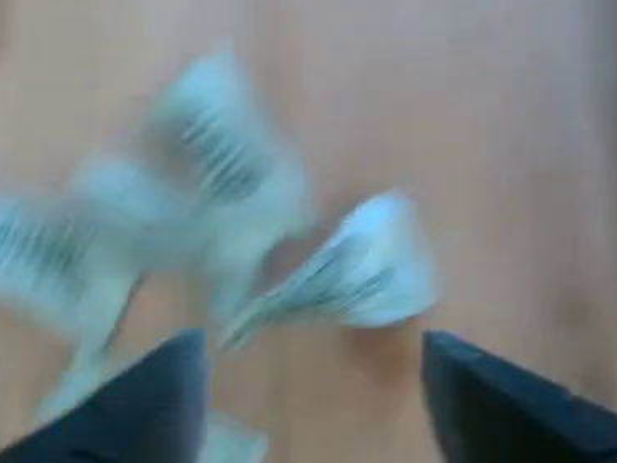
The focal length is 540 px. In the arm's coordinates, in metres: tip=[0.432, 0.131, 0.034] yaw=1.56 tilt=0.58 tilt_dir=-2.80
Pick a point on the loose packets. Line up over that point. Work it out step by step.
Loose packets: at (203, 229)
Where the gripper would land: (338, 351)
Offset right in the picture ~ -0.035 m
Offset up in the picture ~ 0.033 m
Picture right, in the arm's axes = (cos(yaw), sin(yaw)) = (cos(1.56), sin(1.56)) = (0.011, 1.000)
Picture up, in the arm's axes = (-sin(yaw), cos(yaw)) = (-1.000, 0.011)
Move = offset right * picture right + offset up * picture up = -0.035 * (0.011, 1.000) + 0.033 * (-1.000, 0.011) = (-0.033, -0.035) m
New position = tip + move = (0.432, 0.131) + (-0.033, -0.035) = (0.399, 0.096) m
Distance to move = sqrt((-0.033)**2 + (-0.035)**2) = 0.048 m
Lined up to begin with (within 0.02 m)? 0.048 >= 0.02, so no
